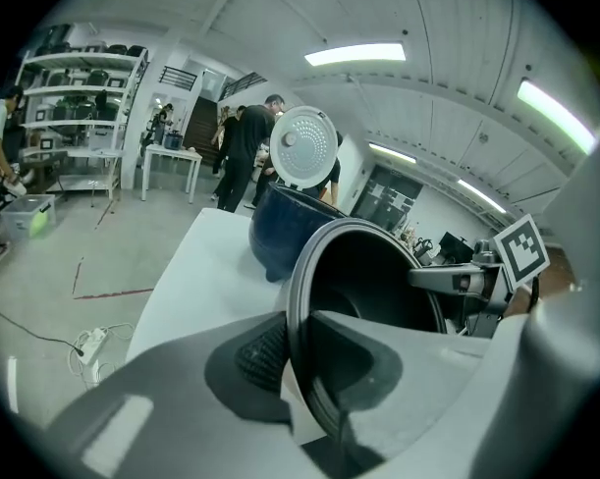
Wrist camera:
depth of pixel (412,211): 13.1 ft
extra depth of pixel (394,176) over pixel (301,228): 12.9 ft
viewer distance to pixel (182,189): 7.5 ft
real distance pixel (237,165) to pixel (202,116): 11.6 ft
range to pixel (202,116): 9.5 ft
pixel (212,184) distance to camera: 9.3 ft
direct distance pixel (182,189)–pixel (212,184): 2.3 ft
